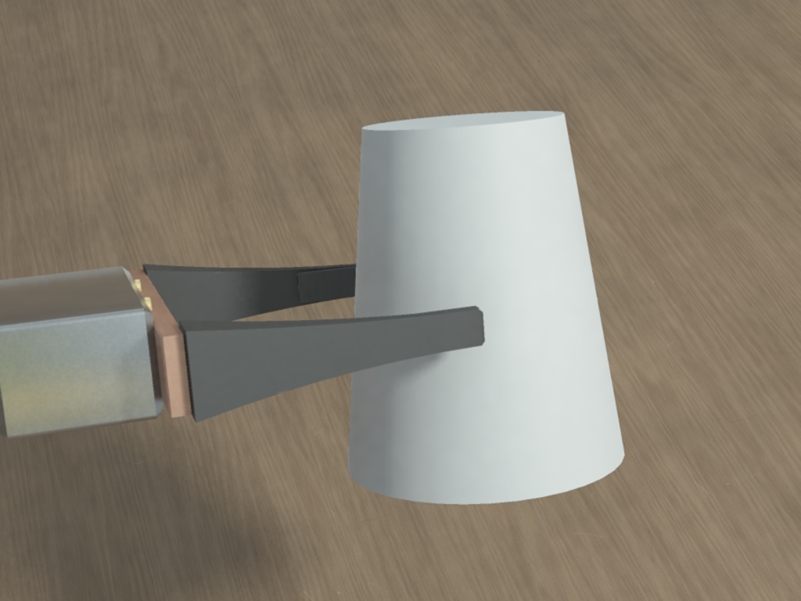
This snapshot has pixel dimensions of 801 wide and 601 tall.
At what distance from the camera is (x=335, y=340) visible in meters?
0.350

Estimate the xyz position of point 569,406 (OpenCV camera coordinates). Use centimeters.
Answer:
(4.9, 3.1, 38.9)

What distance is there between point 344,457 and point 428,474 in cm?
25.0

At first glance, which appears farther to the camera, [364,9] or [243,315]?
[364,9]

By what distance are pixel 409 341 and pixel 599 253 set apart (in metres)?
0.397

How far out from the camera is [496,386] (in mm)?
381

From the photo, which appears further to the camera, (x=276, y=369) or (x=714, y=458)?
(x=714, y=458)

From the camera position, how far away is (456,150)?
0.376m

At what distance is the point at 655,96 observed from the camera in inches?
33.45

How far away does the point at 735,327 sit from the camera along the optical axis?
0.695 metres

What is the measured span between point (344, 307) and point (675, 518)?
20.9cm

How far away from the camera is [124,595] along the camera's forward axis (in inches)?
22.74

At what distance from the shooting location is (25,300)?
1.226 ft

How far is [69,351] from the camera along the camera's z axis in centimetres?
34.4

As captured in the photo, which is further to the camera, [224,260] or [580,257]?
[224,260]

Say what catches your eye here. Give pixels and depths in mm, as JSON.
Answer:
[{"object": "cup", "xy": [532, 291], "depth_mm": 382}]

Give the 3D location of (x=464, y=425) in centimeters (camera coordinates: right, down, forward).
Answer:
(1.8, 3.6, 38.2)

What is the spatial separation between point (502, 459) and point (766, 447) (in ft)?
0.959
